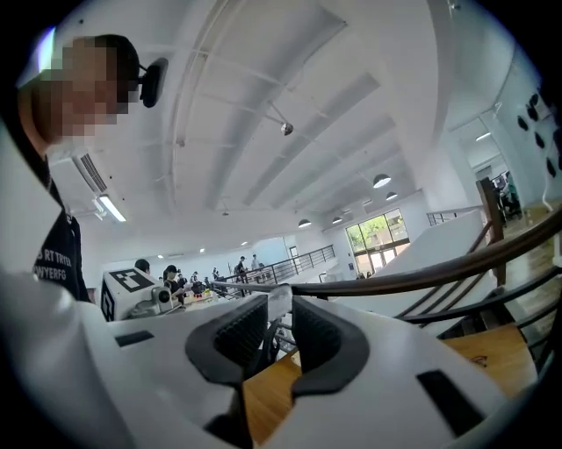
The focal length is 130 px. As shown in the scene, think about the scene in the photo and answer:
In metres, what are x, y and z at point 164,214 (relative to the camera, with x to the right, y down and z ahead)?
(-3.836, -0.513, 3.561)

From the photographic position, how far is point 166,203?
322.1 cm

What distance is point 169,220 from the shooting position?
363.0cm

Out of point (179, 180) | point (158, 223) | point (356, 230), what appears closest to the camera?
point (179, 180)

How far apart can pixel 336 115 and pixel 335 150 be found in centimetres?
130.2

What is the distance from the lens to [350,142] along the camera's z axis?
10.413ft

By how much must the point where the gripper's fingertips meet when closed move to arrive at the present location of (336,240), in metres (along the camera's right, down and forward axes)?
(2.885, 0.509, 6.413)

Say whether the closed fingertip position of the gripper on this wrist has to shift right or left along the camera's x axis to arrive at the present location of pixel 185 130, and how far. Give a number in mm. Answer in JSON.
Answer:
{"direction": "left", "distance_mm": 1500}

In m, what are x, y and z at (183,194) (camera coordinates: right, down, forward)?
(-2.772, -1.024, 3.254)

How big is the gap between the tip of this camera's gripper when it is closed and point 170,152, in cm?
292.2

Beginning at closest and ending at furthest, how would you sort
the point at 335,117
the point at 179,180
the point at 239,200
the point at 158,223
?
1. the point at 335,117
2. the point at 179,180
3. the point at 158,223
4. the point at 239,200

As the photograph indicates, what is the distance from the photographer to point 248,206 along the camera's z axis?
5.348m

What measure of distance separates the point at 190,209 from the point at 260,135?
3.422 m

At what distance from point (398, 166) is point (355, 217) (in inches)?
121.49

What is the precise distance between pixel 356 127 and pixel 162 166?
4544mm

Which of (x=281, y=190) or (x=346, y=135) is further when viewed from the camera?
(x=281, y=190)

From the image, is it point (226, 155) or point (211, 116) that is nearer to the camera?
point (211, 116)

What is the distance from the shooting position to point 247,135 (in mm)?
2221

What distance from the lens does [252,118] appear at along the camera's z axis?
1982 mm

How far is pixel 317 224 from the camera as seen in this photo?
6495 mm

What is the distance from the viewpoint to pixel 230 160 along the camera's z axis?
2811 millimetres

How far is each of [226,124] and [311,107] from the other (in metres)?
1.689

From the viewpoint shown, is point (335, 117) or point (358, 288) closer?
point (358, 288)

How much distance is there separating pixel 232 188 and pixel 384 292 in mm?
4557

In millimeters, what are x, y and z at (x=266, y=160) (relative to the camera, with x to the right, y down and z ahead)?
(-390, -1893, 3389)

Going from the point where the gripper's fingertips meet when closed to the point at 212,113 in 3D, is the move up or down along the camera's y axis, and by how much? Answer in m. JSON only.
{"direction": "up", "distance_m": 1.985}

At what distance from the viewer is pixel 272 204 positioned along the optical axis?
5813 mm
